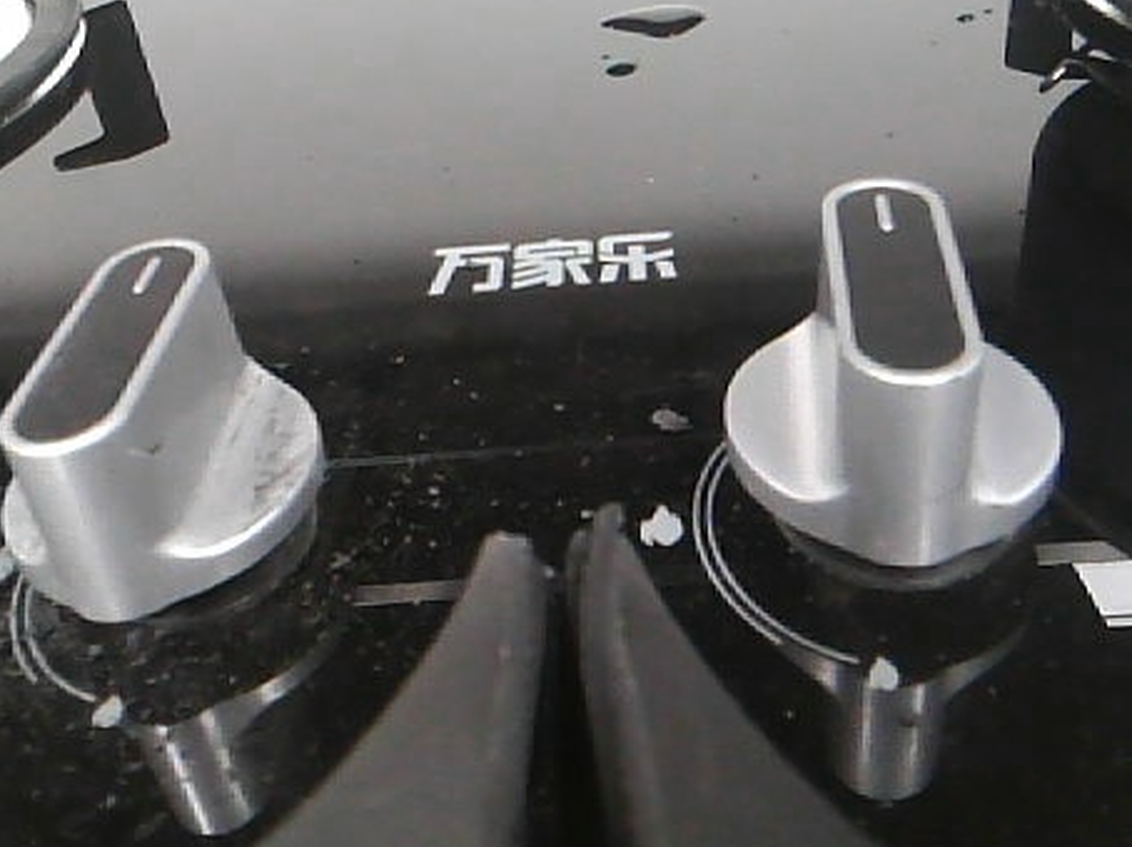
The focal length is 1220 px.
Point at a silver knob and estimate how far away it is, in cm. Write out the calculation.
Position in the image: (163, 457)
Edge pixels: (62, 323), (223, 578)
Span in the image = √((223 − 62)² + (578 − 323)²) = 302 px
Actual span ≈ 3.8 cm
Distance from the camera = focal length × actual span / span in the image = 1220 × 3.8 / 302 = 15.4 cm
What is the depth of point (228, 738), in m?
0.15
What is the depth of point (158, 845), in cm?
13.9
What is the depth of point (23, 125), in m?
0.30
